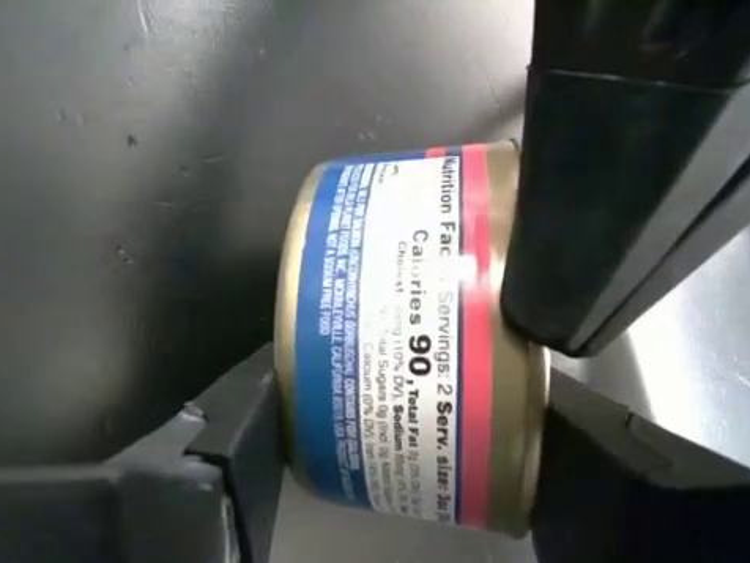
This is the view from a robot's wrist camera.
What's the salmon can seen at (413, 380)'s width (cm)? Roughly is fine.
Approx. 4cm.
Figure out the length of the salmon can seen at (413, 380). (in cm) Roughly is fine.
Approx. 6cm.
How far off is the salmon can seen at (413, 380) from whoever took this picture (cm)? Roughly is fine.
Approx. 8cm.
